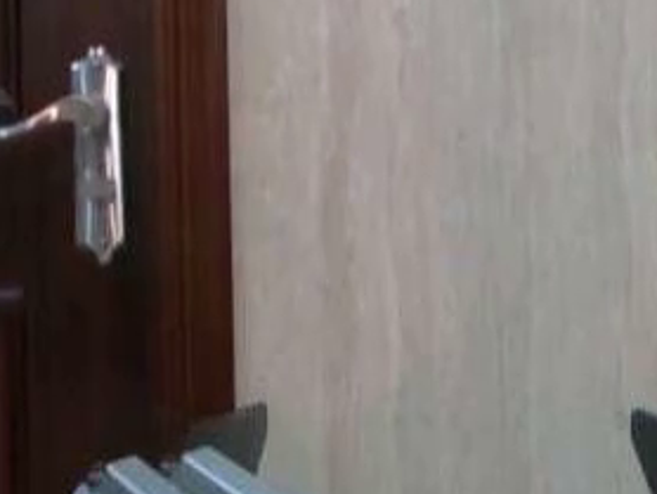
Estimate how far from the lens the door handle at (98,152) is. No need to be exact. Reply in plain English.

About 69 cm from the camera.

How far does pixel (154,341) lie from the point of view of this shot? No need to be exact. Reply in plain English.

It's 66 cm away.

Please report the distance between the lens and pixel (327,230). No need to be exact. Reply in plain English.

Close to 62 cm.

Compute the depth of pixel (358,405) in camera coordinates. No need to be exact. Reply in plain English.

The camera is 62 cm from pixel (358,405).

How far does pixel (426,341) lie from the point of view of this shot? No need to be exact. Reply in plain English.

Maybe 63 cm.

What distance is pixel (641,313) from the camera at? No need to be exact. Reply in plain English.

Maybe 63 cm.

